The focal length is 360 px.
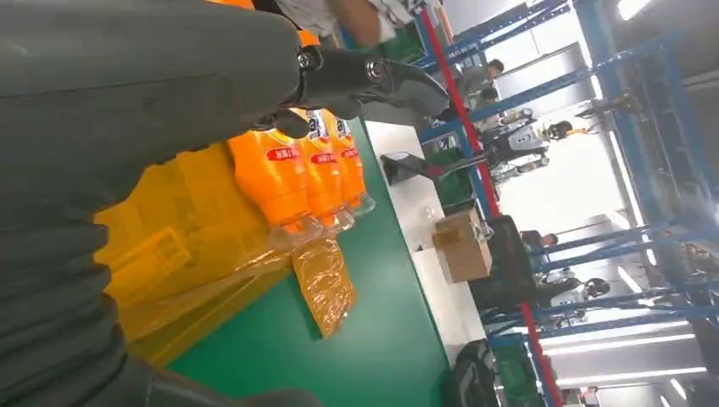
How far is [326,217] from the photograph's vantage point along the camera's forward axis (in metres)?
0.474

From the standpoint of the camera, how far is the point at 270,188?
0.391m
